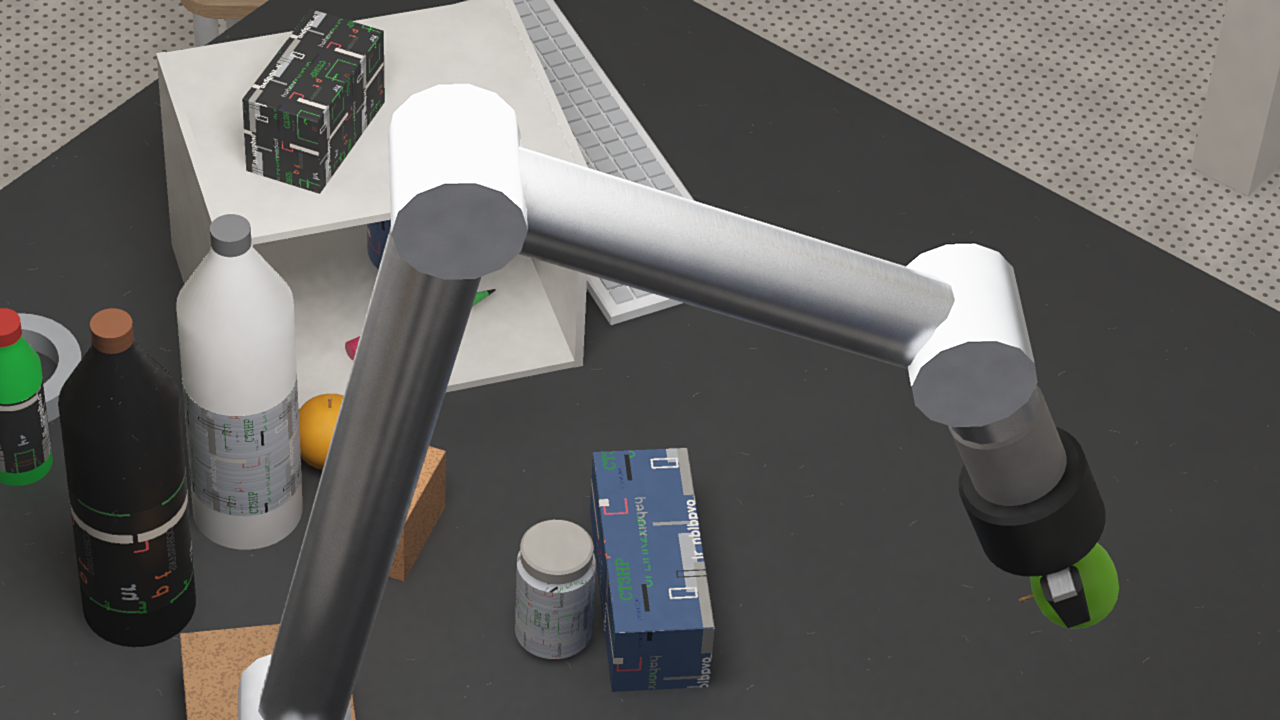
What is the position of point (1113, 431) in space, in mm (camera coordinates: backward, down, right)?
(-2726, 60, 397)

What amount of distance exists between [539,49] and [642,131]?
0.142 meters

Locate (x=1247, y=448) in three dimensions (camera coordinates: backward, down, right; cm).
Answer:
(-271.9, 7.4, 50.8)

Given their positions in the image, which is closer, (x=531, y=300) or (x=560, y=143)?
(x=560, y=143)

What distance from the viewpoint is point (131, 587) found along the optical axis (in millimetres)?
2467

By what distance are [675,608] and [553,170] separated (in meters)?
0.671

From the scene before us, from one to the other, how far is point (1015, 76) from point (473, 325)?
1696 mm

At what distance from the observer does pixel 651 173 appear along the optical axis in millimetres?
2899

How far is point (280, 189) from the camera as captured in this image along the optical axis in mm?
2570

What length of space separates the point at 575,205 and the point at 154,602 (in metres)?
0.748

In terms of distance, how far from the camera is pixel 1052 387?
9.052ft

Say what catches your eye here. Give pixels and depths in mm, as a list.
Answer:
- box [651, 570]: 2501 mm
- bottle [127, 488]: 2388 mm

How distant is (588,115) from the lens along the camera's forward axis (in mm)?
2950

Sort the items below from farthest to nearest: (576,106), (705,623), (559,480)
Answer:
(576,106) > (559,480) > (705,623)

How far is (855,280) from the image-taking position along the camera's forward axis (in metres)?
1.949

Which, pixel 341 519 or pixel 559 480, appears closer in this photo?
pixel 341 519

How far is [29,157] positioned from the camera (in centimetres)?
410.7

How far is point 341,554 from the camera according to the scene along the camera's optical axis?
2.064 m
